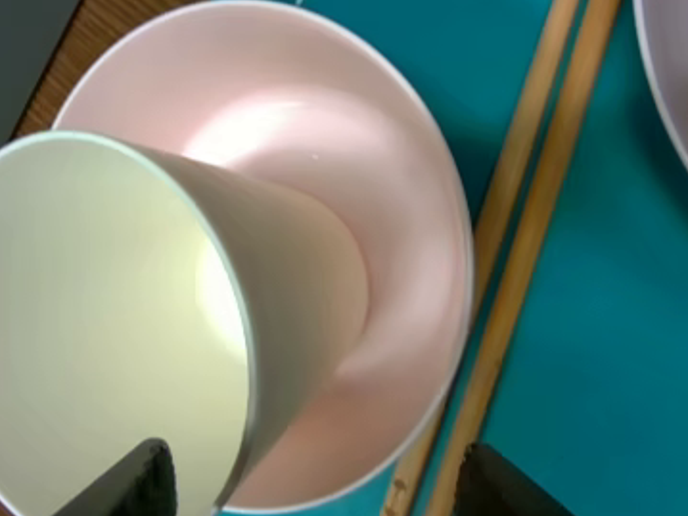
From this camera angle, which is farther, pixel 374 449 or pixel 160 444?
pixel 374 449

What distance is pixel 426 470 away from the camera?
0.18 m

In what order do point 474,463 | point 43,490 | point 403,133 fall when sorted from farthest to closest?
point 403,133 > point 43,490 > point 474,463

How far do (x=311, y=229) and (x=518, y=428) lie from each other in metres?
0.08

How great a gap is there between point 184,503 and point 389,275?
0.09 m

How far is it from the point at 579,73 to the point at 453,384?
8.8 cm

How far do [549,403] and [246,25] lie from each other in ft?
0.41

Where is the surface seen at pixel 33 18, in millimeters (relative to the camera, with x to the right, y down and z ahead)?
(-106, -82, 204)

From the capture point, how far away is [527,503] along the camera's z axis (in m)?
0.07

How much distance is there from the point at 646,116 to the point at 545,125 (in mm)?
24

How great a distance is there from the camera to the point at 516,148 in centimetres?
16.3

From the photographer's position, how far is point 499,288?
0.17 metres

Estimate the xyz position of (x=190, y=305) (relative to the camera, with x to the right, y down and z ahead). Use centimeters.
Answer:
(-4.2, 1.3, 16.7)

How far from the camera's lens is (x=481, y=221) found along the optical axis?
6.63 inches

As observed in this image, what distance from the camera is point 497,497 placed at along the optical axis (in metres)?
0.08

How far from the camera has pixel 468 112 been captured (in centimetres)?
16.9

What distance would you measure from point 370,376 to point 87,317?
0.250 feet

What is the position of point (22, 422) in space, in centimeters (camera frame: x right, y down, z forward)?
(-6.7, 3.4, 12.5)

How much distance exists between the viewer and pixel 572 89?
6.15 inches

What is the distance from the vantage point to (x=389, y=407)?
0.16 metres

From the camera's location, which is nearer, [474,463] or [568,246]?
[474,463]

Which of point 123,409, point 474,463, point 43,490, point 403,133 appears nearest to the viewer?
point 474,463

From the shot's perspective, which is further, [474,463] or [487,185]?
[487,185]
